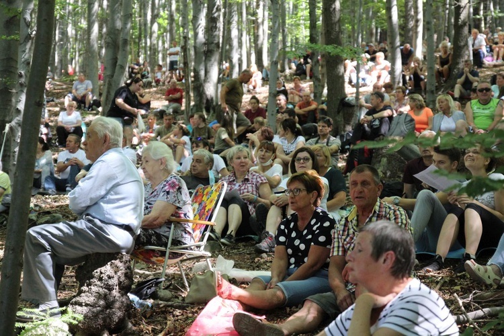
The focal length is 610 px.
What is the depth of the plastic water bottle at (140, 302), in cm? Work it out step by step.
Edges: (127, 294), (151, 306)
Physical size ~ 23.0 cm
Apparent size = sqrt((151 - 127)**2 + (306 - 294)**2) = 27 px
Distance from the camera = focal length * physical size / apparent size = 610 * 23.0 / 27 = 519.6 cm
